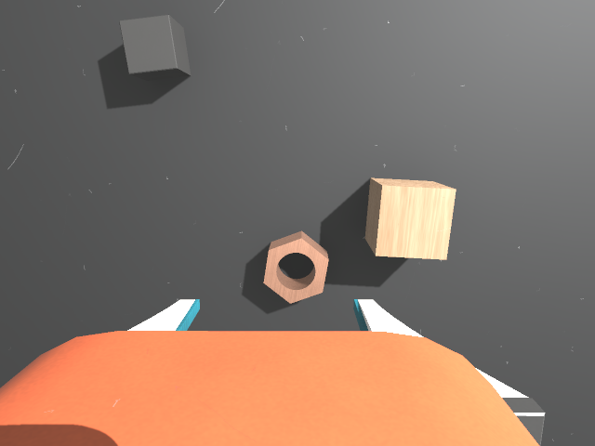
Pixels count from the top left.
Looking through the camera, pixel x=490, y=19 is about 24 centimeters away.
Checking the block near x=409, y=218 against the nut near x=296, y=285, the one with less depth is the block.
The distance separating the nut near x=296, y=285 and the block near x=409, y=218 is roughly 9 centimeters.
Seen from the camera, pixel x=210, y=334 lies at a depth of 8 centimeters.
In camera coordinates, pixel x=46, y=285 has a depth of 28 centimeters.
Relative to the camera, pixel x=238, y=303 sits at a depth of 28 centimeters.
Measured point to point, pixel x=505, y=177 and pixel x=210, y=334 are 24 centimeters apart.
